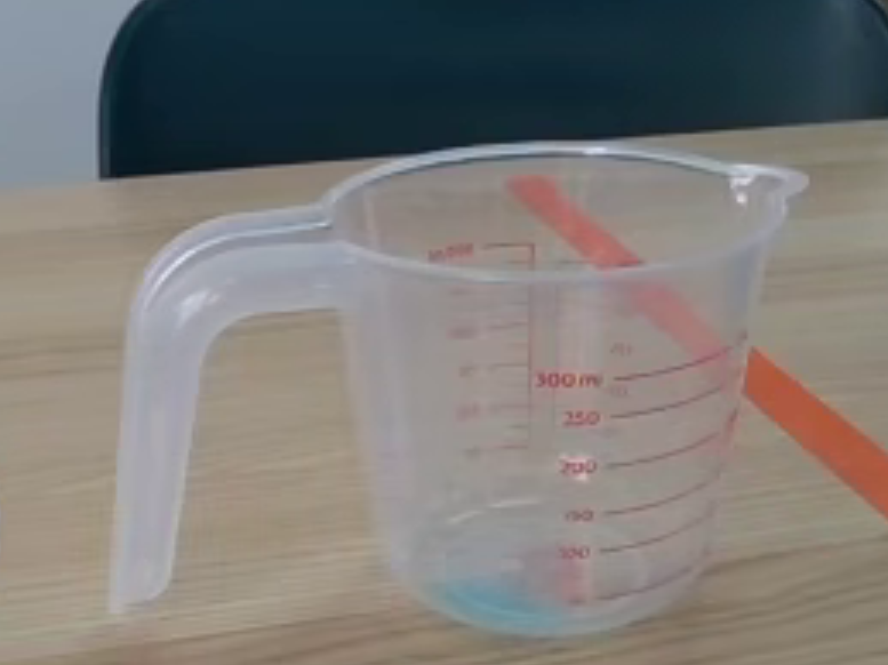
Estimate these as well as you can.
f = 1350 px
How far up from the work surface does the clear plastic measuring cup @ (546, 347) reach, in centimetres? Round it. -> 9 cm
